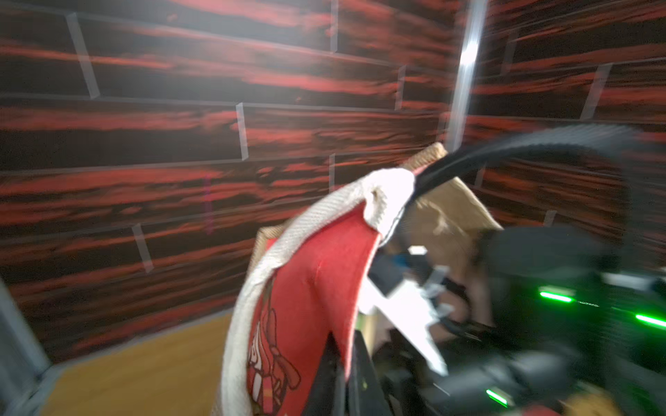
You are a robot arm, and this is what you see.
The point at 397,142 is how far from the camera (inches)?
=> 28.8 inches.
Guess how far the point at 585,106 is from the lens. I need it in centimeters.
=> 57.4 centimeters.
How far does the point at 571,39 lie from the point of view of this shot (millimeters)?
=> 581 millimeters.
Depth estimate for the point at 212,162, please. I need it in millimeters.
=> 504 millimeters.
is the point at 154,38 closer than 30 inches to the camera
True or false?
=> True.
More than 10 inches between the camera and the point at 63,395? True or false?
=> True.
